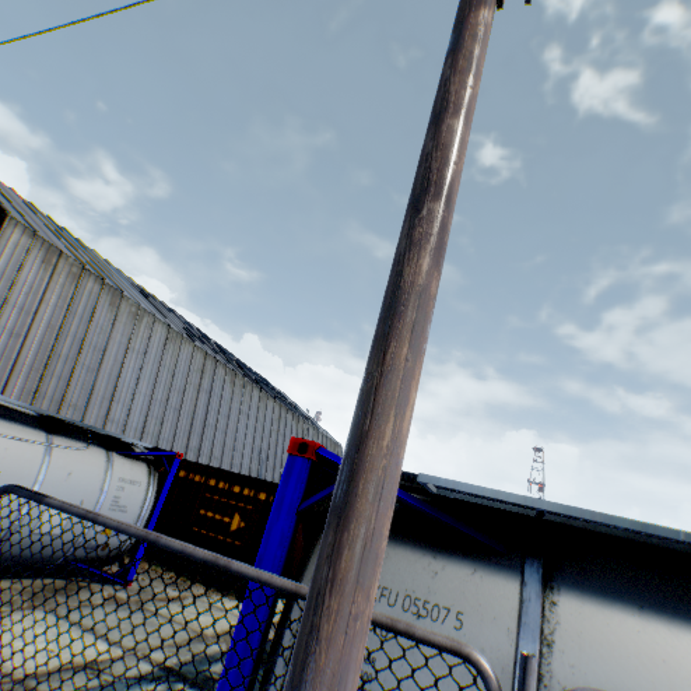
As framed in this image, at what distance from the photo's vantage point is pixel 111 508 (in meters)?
9.86

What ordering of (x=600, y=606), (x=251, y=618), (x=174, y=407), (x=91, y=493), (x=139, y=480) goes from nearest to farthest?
(x=600, y=606)
(x=251, y=618)
(x=91, y=493)
(x=139, y=480)
(x=174, y=407)

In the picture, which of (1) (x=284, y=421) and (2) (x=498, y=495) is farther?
(1) (x=284, y=421)

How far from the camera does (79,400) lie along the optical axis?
23.9 m

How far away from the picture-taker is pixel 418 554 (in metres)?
3.19

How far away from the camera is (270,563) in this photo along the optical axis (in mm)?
3250

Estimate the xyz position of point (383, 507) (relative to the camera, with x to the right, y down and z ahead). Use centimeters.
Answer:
(13, 53, 149)

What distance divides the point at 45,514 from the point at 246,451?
102ft

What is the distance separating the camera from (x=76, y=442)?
9290mm

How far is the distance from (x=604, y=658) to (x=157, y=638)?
25.2 feet

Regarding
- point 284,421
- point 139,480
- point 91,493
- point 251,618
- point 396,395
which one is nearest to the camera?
point 396,395

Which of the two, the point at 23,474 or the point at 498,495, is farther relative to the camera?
the point at 23,474

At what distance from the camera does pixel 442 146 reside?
2.01m

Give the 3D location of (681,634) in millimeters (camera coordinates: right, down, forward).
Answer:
(1908, 1630, 2566)

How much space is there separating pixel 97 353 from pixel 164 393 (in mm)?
5792

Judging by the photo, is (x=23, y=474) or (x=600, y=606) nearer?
(x=600, y=606)

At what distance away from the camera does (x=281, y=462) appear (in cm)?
4459

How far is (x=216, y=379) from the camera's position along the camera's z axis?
35526mm

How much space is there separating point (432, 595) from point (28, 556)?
8868 mm

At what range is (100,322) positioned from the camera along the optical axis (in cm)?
2550

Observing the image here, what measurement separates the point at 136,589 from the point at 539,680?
10421 millimetres

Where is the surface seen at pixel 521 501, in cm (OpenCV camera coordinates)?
(118, 104, 303)

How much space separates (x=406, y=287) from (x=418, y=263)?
0.12 metres
